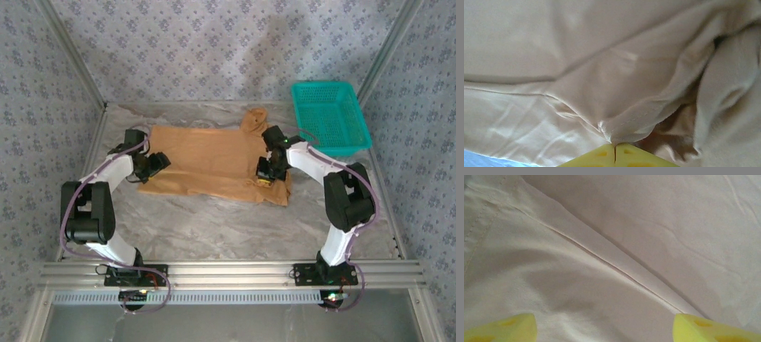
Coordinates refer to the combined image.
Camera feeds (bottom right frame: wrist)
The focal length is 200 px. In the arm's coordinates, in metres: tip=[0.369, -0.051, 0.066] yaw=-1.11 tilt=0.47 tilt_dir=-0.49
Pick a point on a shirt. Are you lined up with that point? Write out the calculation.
Shirt: pixel (604, 229)
Where the gripper would land: (576, 288)
Offset right in the picture: about 0.022 m
Offset up in the picture: about 0.040 m
Picture right, in the arm's axes = (cos(yaw), sin(yaw)) = (cos(-1.11), sin(-1.11)) = (0.445, -0.896)
Picture up, in the arm's axes = (-sin(yaw), cos(yaw)) = (0.896, 0.445)
Move = offset right * picture right + offset up * picture up = 0.022 * (0.445, -0.896) + 0.040 * (0.896, 0.445) = (0.046, -0.002) m
Goal = tip + move = (0.369, -0.051) + (0.046, -0.002) = (0.415, -0.053) m
Distance to move = sqrt(0.046^2 + (-0.002)^2) = 0.046 m
Lined up (within 0.02 m)? 0.046 >= 0.02, so no
